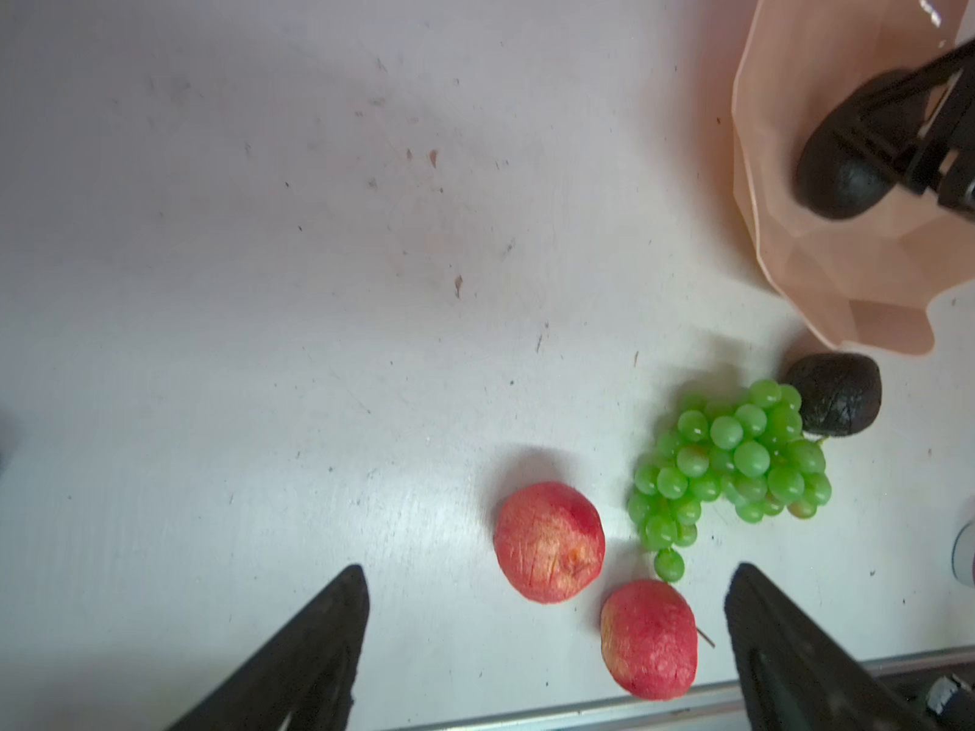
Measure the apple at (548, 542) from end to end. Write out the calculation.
Physical span ≈ 5.6 cm
Opposite edges: (497, 556), (601, 528)
Apparent span = √((601 − 497)² + (556 − 528)²) = 108 px
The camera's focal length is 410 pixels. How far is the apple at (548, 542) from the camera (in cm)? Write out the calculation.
Distance = focal length × physical span ÷ apparent span = 410 × 5.6 ÷ 108 = 21.3 cm
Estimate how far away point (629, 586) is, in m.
0.26
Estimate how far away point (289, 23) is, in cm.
19.2
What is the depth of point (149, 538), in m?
0.18
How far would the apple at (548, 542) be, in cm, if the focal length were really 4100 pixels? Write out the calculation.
Distance = focal length × physical span ÷ apparent span = 4100 × 5.6 ÷ 108 = 212.6 cm
